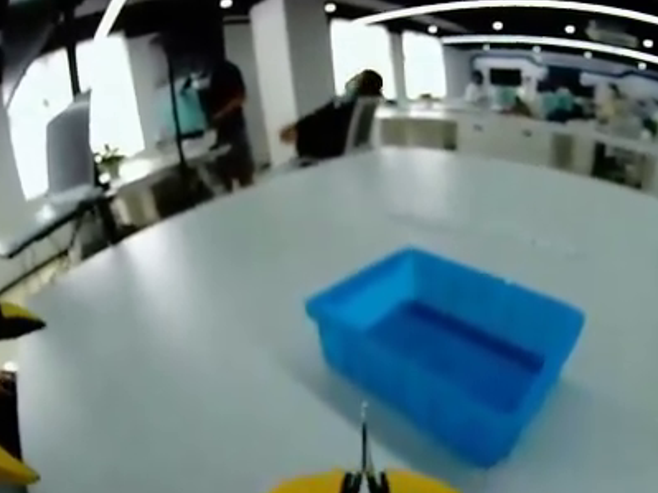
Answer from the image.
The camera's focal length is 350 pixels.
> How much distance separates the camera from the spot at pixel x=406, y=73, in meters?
Approximately 5.166 meters.
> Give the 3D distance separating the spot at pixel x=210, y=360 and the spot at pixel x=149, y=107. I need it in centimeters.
Approximately 450.0 centimeters.
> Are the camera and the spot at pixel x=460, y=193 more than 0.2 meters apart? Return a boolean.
True
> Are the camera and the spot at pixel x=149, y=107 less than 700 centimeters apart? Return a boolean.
True
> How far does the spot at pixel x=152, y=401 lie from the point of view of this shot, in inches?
Approximately 9.7 inches.
